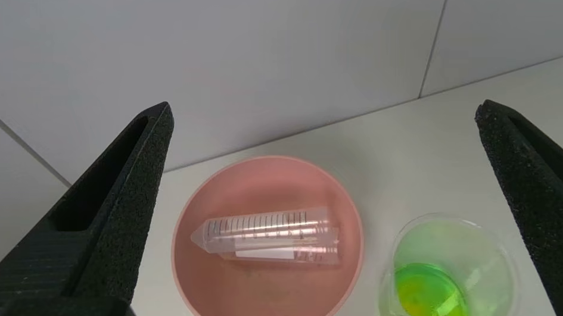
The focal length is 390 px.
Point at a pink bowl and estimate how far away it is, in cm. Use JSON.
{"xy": [267, 302], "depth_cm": 32.9}
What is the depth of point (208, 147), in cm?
41.5
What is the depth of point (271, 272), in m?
0.348
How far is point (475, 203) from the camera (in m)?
0.382
